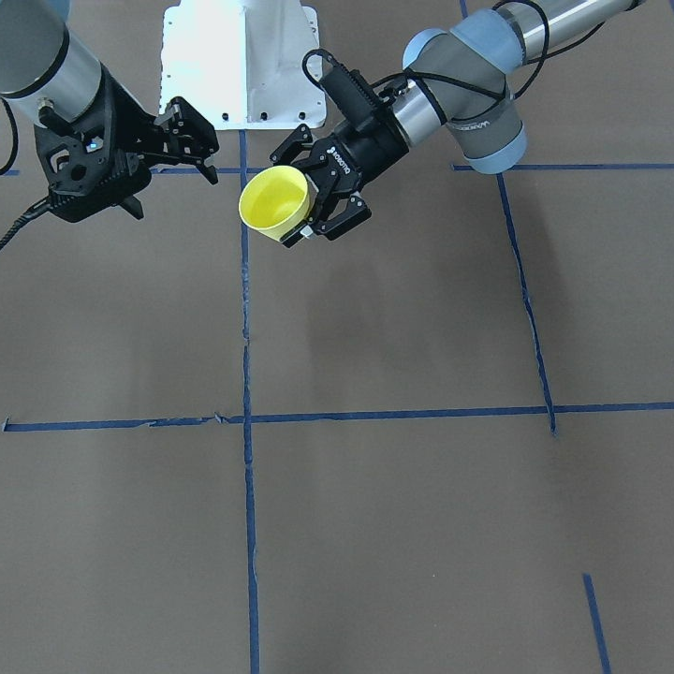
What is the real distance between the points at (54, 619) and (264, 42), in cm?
83.1
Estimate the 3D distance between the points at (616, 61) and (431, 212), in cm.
48.5
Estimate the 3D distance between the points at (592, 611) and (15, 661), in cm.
65.7
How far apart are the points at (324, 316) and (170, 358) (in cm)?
21.8
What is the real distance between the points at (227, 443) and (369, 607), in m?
0.257
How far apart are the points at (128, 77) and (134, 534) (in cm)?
73.1
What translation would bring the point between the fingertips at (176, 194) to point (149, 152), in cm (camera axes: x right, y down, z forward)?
-0.9, -1.9, -8.8
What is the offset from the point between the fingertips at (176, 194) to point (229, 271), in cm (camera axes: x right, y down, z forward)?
3.4, 5.7, 23.7
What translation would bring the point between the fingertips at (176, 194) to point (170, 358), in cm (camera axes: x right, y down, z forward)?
-4.0, 18.0, 18.1
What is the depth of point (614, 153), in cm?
104.3
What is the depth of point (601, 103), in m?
1.082
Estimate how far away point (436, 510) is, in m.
0.798
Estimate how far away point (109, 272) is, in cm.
91.6
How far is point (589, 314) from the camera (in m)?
0.920
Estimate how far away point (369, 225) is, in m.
0.963
